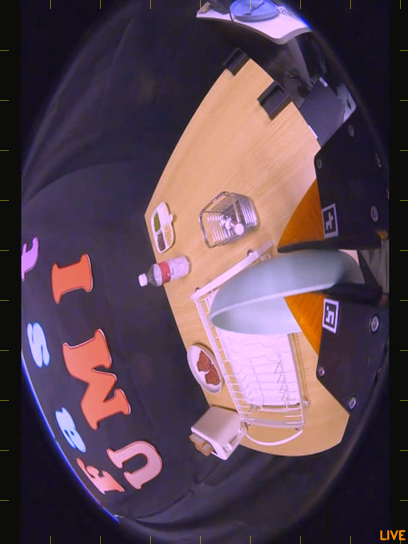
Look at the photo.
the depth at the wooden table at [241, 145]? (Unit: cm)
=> 34.6 cm
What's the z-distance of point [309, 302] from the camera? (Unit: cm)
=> 9.2 cm
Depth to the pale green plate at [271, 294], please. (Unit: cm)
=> 9.4 cm
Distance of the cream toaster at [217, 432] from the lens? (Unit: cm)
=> 49.4 cm
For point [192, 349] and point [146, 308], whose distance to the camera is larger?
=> point [146, 308]
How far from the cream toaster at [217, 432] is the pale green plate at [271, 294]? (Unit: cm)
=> 65.9 cm
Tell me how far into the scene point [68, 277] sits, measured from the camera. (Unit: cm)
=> 59.3 cm
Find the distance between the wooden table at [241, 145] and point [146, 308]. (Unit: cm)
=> 71.1 cm
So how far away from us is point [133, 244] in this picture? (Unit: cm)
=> 81.5 cm
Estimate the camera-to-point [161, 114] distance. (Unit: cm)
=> 69.0 cm
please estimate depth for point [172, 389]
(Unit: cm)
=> 76.1 cm
